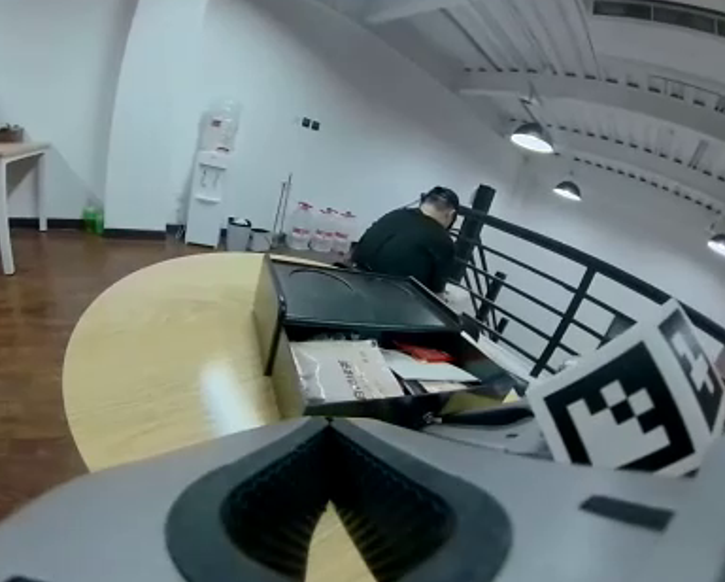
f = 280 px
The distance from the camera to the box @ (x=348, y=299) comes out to 0.34 metres.
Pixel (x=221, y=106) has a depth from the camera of 1.95 metres.
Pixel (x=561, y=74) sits 2.54 metres from the camera.
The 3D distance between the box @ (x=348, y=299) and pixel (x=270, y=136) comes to 2.76 metres.
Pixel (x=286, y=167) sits 2.73 metres from the camera.
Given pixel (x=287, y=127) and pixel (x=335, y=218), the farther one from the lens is pixel (x=335, y=218).
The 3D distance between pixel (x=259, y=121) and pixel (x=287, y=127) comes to 0.30 metres.
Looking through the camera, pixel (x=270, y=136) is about 2.48 metres away.
